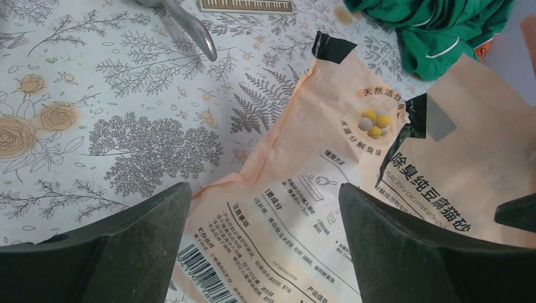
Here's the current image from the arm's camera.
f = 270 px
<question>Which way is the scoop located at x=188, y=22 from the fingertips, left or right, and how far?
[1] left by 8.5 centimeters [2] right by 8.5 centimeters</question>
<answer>1</answer>
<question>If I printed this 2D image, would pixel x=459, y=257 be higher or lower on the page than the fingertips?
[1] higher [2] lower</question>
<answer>2</answer>
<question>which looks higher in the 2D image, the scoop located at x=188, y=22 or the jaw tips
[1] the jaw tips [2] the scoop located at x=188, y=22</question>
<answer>2</answer>
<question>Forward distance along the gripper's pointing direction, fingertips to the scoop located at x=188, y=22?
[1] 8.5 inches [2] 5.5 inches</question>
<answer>1</answer>
